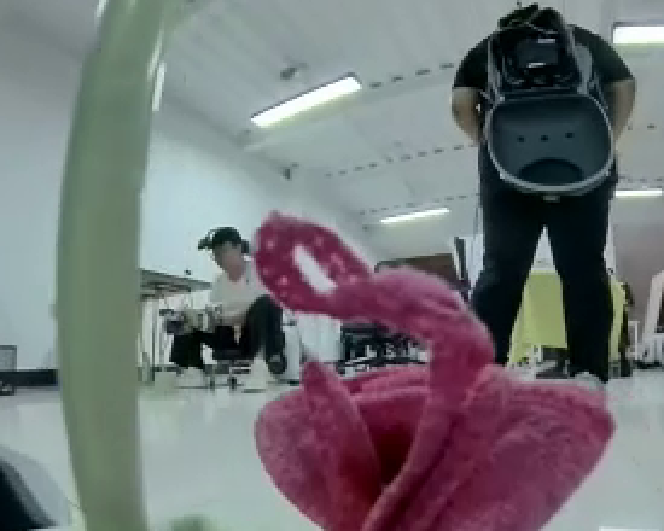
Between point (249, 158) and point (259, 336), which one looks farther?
point (249, 158)

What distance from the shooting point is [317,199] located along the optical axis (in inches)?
231.46

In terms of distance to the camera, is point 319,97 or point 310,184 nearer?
point 319,97

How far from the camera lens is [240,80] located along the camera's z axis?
374.7 cm

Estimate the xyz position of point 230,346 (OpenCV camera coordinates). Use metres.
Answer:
(-0.610, 0.460, 2.124)

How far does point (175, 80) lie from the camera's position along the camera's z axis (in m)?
3.64

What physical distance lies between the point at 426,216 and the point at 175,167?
3978 millimetres

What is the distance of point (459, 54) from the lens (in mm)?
3228

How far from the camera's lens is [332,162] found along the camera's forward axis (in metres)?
5.39

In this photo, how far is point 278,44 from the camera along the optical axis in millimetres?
3288

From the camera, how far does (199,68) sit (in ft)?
11.55

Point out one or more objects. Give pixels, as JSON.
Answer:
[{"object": "brush", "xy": [107, 278]}]

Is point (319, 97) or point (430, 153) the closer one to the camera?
point (319, 97)

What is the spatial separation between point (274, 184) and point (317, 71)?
1821mm

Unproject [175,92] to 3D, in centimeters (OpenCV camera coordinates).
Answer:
(-165.8, -186.4, 382.0)

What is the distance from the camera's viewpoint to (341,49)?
333.0cm

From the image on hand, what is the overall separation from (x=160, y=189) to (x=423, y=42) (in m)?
2.79

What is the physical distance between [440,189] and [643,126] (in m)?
3.14
